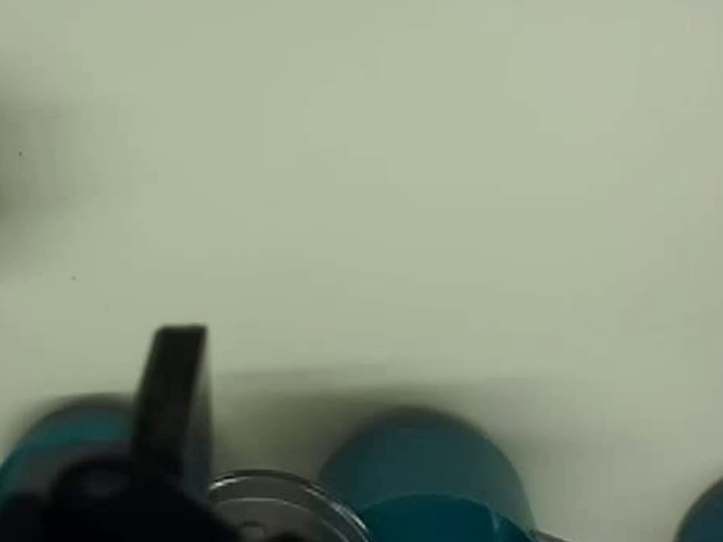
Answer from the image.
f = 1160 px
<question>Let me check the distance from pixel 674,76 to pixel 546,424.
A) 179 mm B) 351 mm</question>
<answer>A) 179 mm</answer>
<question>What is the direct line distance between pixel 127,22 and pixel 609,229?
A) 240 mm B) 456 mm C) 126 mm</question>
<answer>A) 240 mm</answer>
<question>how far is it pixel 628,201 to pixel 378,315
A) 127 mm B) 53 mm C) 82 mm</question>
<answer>A) 127 mm</answer>
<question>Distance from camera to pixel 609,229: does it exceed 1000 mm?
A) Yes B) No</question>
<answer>B) No</answer>
